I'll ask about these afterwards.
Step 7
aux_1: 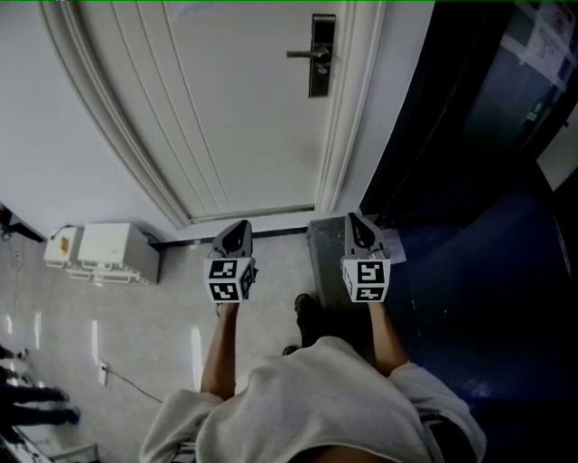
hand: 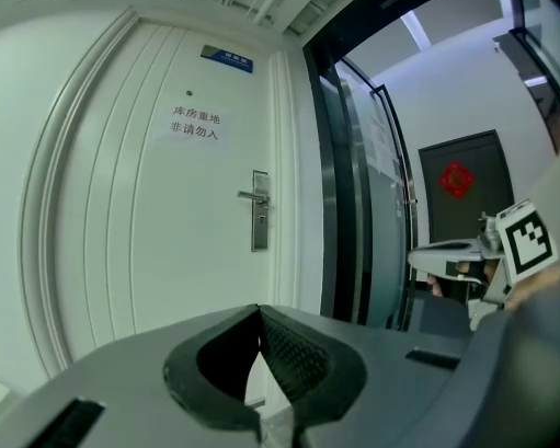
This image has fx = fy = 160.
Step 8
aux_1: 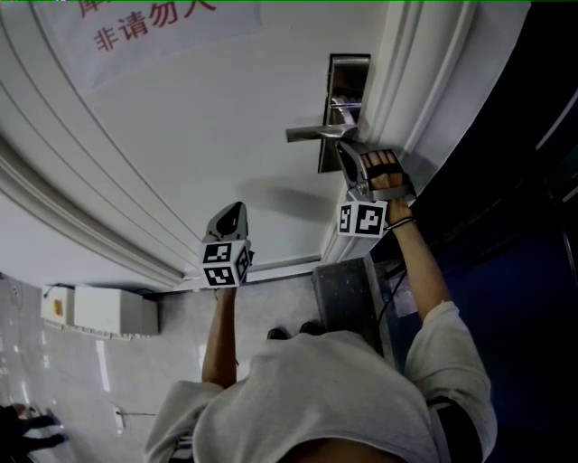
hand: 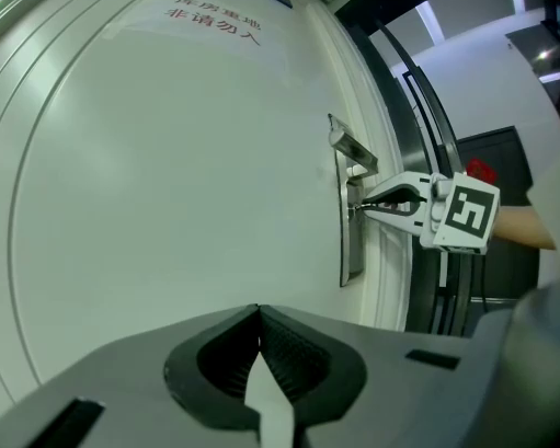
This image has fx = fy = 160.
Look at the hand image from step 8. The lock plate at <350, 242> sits 28.7 cm from the camera.
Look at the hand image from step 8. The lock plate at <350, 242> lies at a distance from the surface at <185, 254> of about 26.0 cm.
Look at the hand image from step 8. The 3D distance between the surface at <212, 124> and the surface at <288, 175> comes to 12.0 cm.
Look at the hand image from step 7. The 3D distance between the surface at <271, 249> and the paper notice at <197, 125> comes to 59.4 cm.
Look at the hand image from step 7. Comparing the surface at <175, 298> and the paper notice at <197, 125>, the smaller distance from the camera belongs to the surface at <175, 298>.
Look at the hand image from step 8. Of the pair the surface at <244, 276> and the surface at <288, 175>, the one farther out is the surface at <288, 175>.
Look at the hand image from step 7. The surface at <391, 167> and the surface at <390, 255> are 65.1 cm apart.
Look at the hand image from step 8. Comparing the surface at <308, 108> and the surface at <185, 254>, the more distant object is the surface at <308, 108>.
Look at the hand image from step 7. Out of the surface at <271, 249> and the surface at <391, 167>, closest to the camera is the surface at <271, 249>.
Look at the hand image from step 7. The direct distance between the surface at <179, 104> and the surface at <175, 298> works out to 74.5 cm.
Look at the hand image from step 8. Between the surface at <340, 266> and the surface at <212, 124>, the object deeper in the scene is the surface at <340, 266>.
